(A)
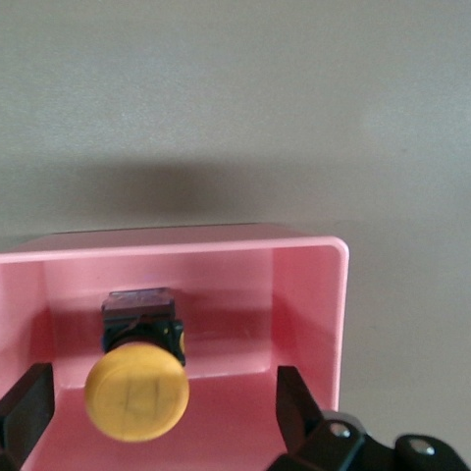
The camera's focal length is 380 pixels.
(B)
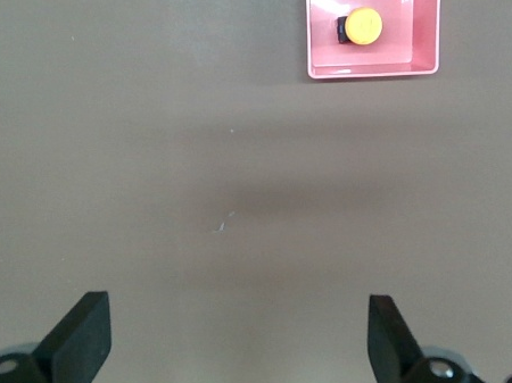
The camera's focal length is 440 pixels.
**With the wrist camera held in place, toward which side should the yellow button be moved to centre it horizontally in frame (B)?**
Left

